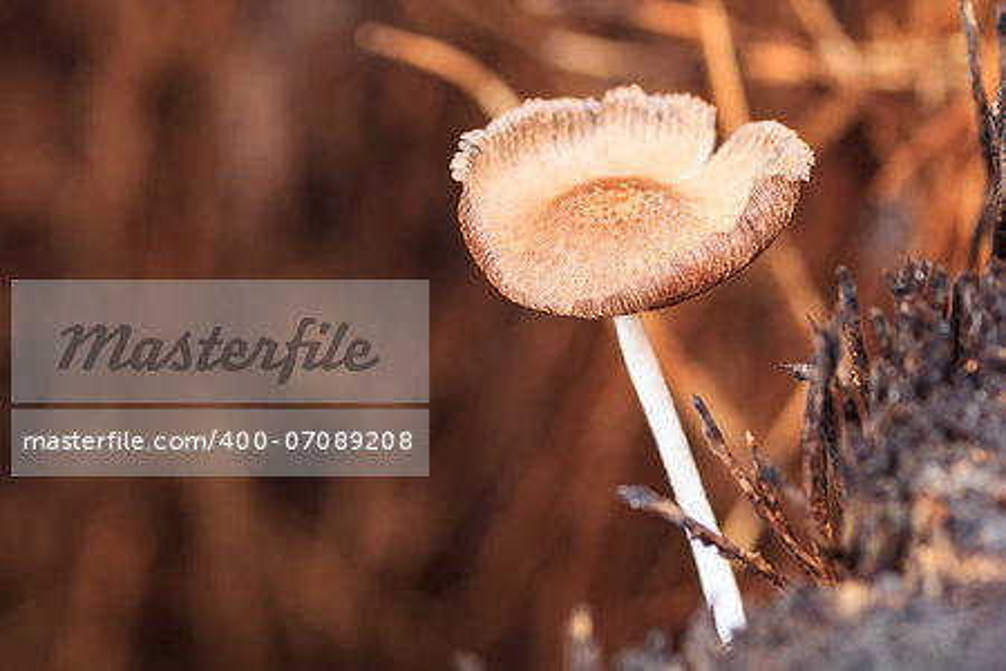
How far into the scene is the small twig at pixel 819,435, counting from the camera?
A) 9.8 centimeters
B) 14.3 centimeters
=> B)
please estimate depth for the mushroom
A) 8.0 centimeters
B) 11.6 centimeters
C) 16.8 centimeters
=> C)
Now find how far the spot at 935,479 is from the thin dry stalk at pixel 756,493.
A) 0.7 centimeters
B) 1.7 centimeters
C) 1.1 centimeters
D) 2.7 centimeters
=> D)
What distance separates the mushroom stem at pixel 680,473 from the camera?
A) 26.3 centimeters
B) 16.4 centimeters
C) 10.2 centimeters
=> B)
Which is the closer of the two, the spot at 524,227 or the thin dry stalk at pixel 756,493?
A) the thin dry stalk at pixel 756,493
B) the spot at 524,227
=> A)
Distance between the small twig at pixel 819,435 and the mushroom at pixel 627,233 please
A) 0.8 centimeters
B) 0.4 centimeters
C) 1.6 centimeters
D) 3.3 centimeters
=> D)
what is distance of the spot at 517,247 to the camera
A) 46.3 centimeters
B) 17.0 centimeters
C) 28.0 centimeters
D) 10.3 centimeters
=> B)
